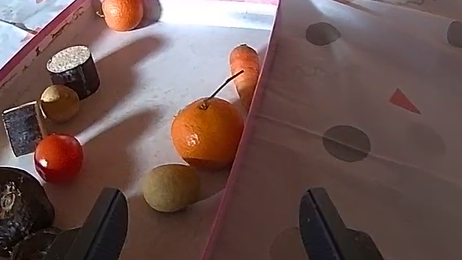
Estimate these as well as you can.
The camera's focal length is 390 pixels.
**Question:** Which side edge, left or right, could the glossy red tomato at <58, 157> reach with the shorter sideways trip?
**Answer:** left

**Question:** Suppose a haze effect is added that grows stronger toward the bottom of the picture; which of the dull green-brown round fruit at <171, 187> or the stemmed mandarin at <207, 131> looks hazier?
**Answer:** the dull green-brown round fruit

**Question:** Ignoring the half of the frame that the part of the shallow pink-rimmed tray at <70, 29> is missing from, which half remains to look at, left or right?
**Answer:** left

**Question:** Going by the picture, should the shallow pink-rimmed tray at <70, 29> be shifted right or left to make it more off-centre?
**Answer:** left

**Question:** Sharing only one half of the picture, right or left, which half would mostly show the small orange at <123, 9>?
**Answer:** left

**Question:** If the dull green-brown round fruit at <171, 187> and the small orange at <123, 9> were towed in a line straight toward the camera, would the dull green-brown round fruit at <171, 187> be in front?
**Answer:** yes

